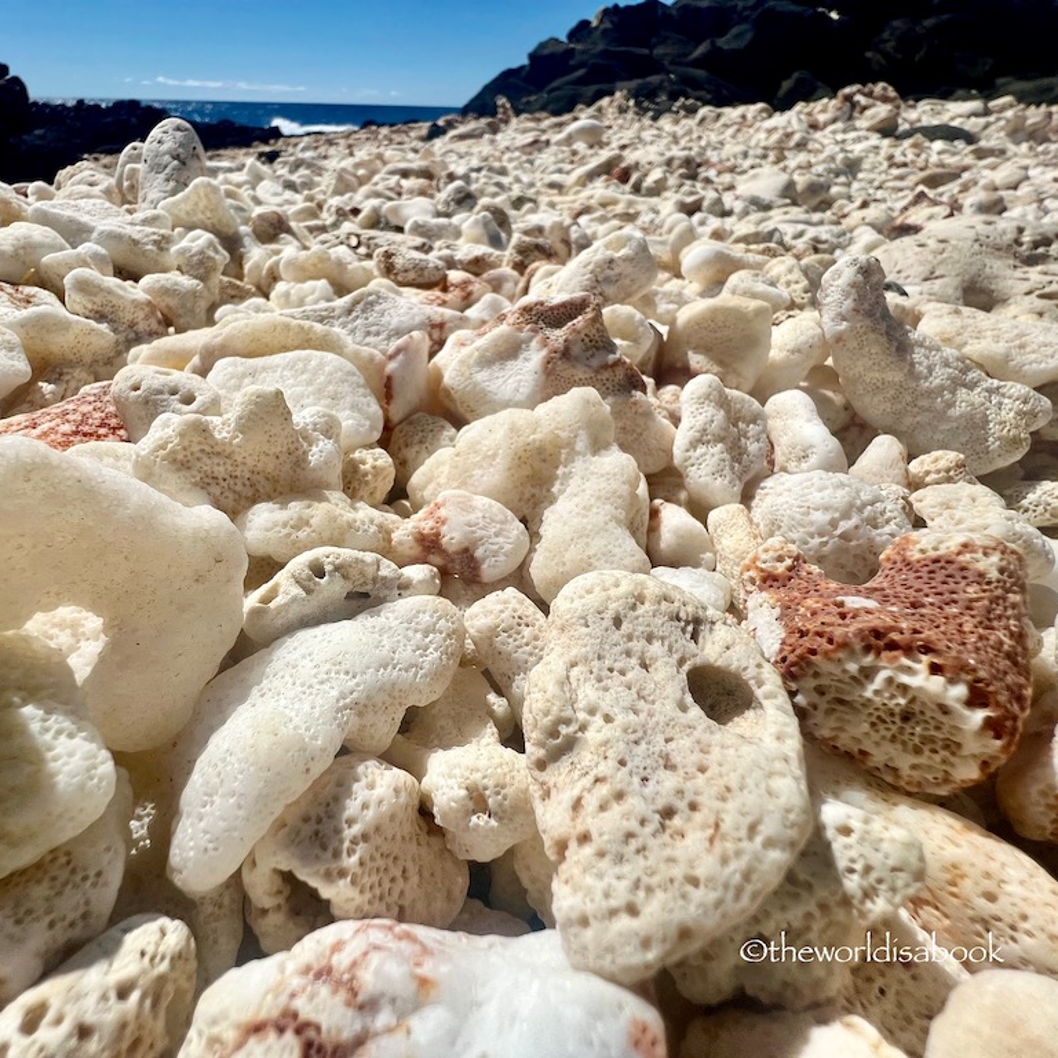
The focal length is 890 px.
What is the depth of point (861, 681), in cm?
12.9
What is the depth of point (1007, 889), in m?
0.12
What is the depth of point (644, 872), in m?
0.11
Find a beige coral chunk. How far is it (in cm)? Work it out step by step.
Pixel: (657, 773)
Opposite edges: (639, 576), (674, 959)
Size in pixels = sqrt((674 - 639)^2 + (959 - 576)^2) = 385 px
Real size ≈ 5.0 cm
Depth = focal length * real size / size in pixels = 890 * 5.0 / 385 = 11.6 cm
